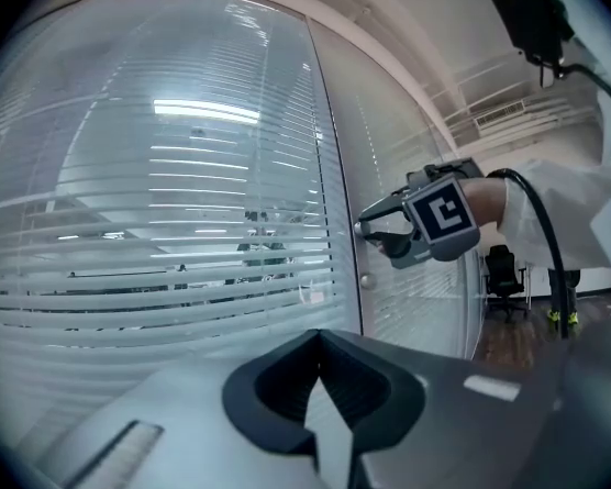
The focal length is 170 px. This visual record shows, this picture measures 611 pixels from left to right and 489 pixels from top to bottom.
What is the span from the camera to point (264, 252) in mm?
191

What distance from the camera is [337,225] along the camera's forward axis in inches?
9.96

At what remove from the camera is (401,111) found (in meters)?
0.547

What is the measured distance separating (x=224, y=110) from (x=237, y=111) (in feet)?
0.062

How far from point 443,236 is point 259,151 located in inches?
9.40

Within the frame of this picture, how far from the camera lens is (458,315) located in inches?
21.99

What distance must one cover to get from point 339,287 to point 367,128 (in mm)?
398

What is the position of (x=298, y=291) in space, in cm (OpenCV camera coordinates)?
(-0.9, 6.0, 20.4)

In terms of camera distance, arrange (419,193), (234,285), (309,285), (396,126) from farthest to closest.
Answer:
1. (396,126)
2. (309,285)
3. (234,285)
4. (419,193)

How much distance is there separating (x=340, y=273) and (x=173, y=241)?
0.214 metres

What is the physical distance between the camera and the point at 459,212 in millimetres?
107

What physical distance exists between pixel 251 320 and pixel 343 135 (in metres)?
0.362

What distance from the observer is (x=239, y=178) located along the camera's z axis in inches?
7.44

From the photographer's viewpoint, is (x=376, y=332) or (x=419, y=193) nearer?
(x=419, y=193)

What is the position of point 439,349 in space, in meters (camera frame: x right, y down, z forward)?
(0.467, 0.372, 0.413)

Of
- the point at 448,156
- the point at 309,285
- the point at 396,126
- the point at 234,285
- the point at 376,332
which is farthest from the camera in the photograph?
the point at 448,156

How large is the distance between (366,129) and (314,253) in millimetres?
358

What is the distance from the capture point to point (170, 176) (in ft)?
0.492

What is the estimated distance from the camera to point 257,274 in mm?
184

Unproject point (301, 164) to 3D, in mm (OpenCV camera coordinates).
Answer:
(-7, -121, 238)

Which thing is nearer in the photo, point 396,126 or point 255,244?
point 255,244

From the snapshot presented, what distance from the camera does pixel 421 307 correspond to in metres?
0.362

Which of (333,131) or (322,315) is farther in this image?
(333,131)
